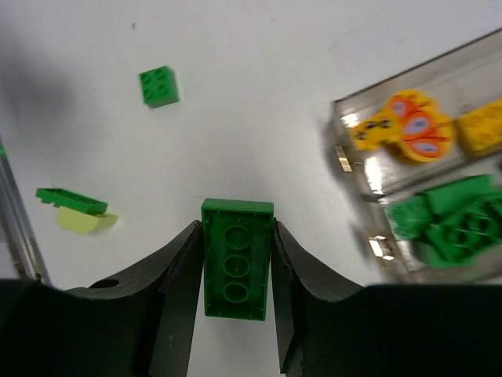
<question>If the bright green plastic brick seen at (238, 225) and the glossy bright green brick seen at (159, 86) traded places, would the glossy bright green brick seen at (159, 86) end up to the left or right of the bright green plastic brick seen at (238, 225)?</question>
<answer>right</answer>
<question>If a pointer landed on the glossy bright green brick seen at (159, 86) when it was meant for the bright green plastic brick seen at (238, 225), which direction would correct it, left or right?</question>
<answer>right</answer>
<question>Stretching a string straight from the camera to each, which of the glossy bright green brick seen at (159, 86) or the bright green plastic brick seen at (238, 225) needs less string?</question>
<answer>the bright green plastic brick</answer>
